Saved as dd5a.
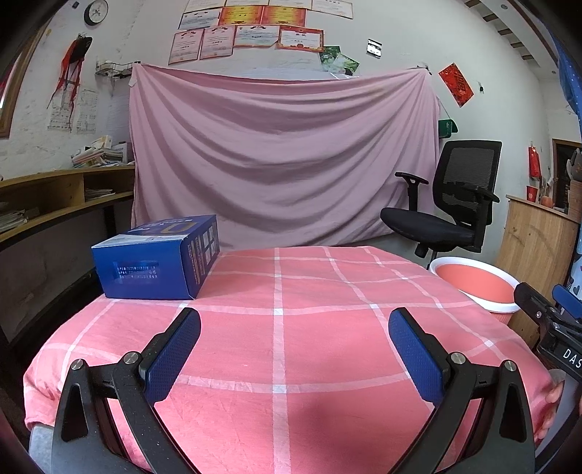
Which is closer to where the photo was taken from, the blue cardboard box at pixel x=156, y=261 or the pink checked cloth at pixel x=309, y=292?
The blue cardboard box.
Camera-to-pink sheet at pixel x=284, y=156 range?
Roughly 1076 millimeters.
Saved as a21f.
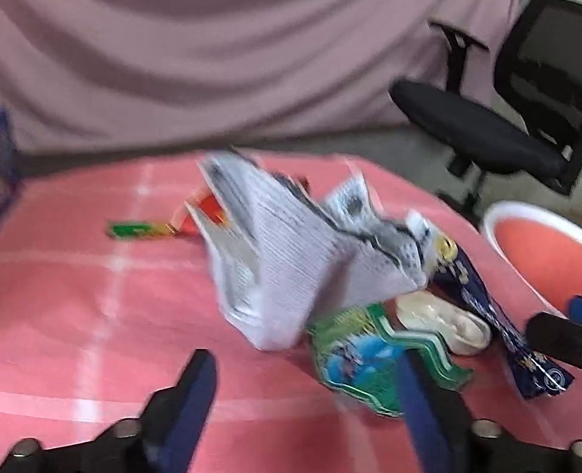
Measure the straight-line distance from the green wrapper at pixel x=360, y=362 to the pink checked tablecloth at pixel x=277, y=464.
Roughly 61 millimeters.
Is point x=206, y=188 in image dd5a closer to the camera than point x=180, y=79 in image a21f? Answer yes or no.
No.
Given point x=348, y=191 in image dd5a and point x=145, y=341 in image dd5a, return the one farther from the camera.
Point x=348, y=191 in image dd5a.
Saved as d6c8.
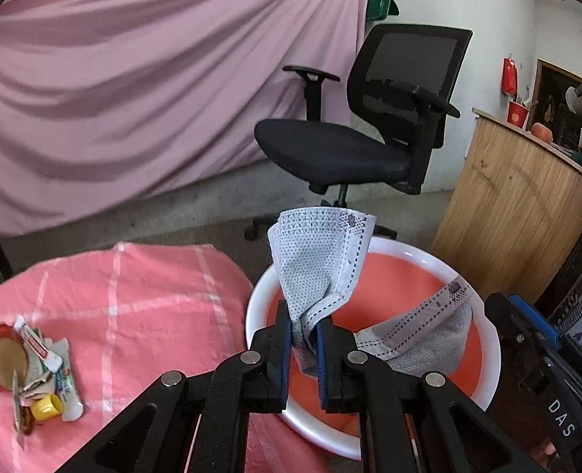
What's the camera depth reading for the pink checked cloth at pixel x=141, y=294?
Roughly 222 millimeters.
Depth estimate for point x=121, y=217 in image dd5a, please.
Roughly 1109 millimeters.
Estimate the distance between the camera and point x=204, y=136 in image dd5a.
Roughly 978 millimeters.
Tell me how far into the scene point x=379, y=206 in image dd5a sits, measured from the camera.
Roughly 1210 millimeters.
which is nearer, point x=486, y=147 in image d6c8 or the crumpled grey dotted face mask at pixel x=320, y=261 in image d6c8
The crumpled grey dotted face mask at pixel x=320, y=261 in image d6c8.
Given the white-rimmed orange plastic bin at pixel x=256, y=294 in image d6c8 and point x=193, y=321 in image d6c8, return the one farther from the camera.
The white-rimmed orange plastic bin at pixel x=256, y=294 in image d6c8.
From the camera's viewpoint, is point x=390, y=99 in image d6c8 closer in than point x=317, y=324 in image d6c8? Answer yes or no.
No.
